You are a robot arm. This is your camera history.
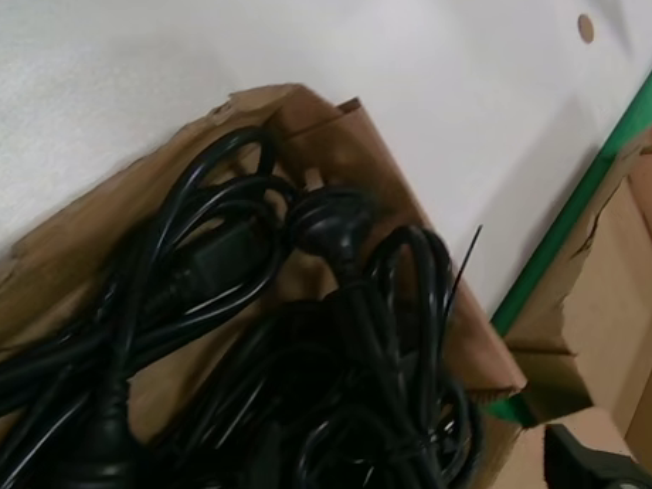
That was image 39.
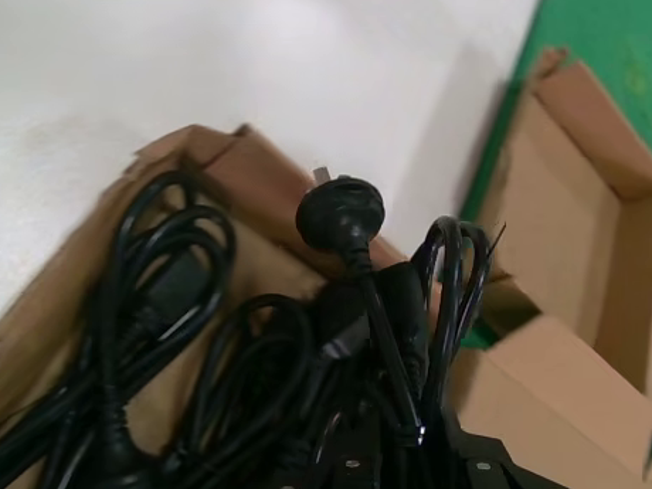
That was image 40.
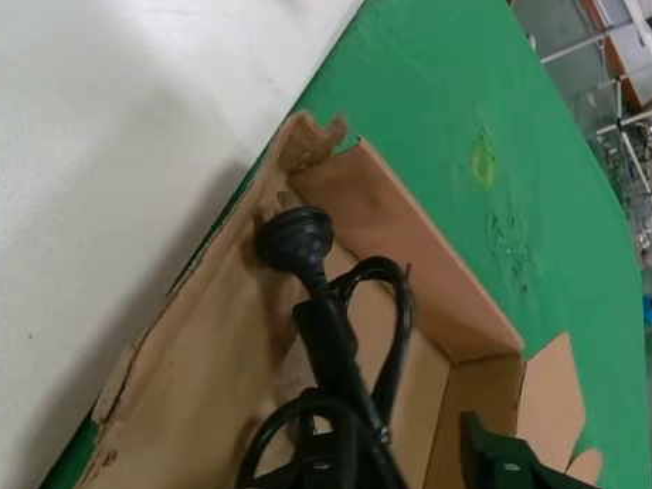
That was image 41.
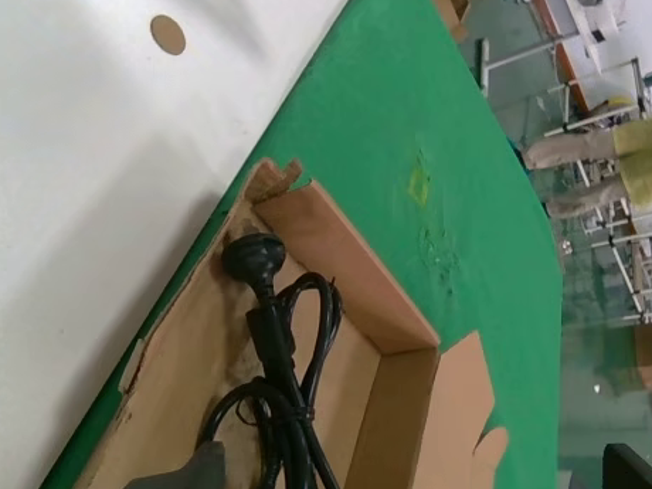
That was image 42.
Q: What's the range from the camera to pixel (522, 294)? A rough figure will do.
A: It's about 74 cm away.
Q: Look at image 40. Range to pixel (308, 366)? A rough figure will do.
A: That's 27 cm.
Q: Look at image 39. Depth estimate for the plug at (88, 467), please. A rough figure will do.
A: Looks like 18 cm.
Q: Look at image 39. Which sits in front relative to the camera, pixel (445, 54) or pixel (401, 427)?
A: Closer: pixel (401, 427)
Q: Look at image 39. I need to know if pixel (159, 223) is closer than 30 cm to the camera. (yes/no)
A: Yes
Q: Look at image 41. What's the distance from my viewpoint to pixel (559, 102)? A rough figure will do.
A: Close to 70 cm.
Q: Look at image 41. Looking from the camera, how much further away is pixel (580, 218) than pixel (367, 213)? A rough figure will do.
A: Just about 36 cm.
